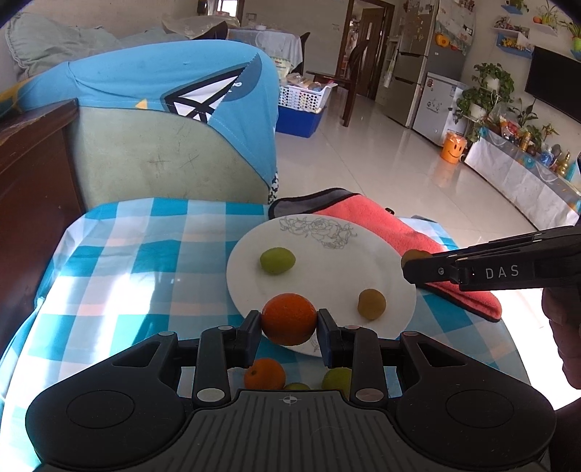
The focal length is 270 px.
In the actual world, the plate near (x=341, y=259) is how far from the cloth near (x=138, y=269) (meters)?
0.238
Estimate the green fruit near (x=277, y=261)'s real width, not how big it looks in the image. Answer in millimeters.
35
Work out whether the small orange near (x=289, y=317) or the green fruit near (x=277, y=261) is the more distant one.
green fruit
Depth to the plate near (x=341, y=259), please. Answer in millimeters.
318
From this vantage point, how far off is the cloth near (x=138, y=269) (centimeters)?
27.2
